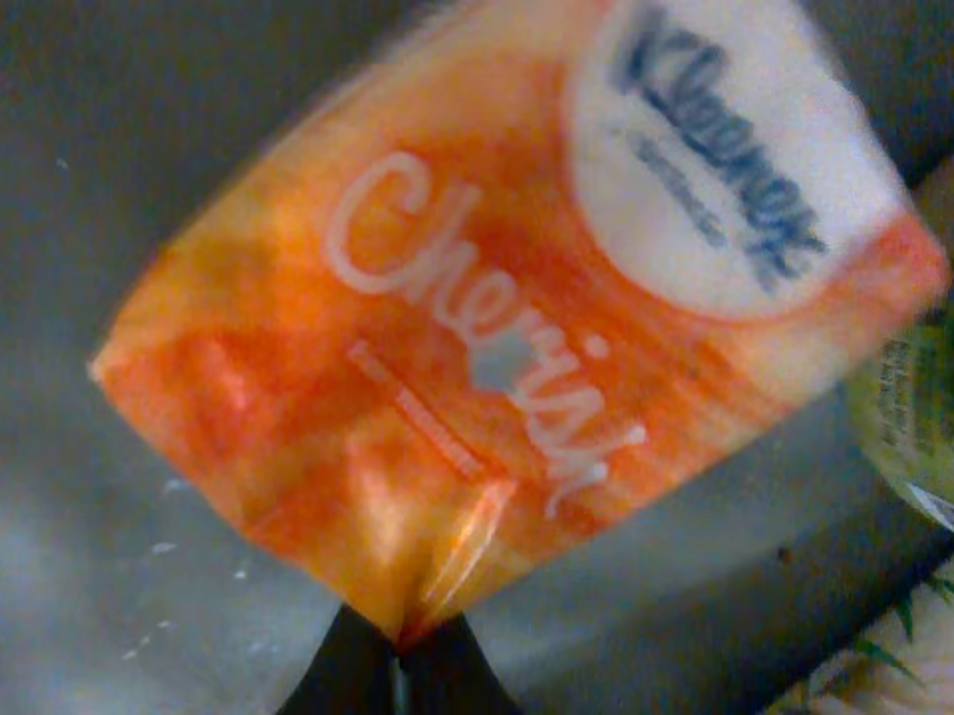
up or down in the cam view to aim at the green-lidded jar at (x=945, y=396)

up

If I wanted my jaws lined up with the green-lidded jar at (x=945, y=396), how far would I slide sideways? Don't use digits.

right seven centimetres

